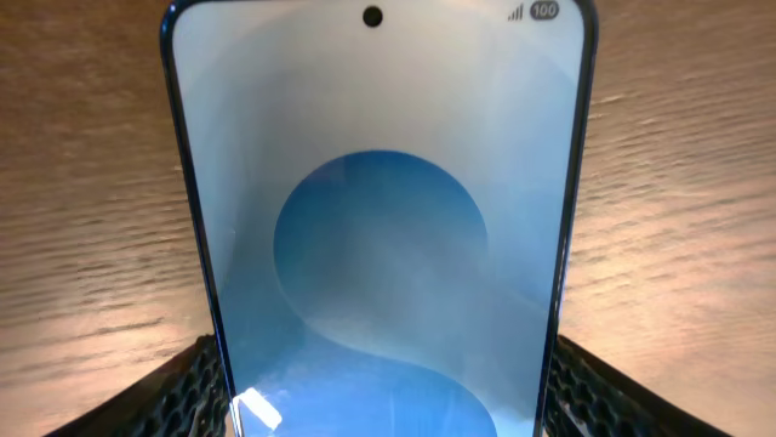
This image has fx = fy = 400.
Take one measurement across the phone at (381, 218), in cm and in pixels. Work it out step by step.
True size ≈ 7.4 cm
Endpoints: (193, 218), (571, 218)
Apparent size = 571 - 193 = 378 px
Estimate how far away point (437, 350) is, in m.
0.083
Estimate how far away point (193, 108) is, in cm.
6.8
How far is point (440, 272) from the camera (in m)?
0.078
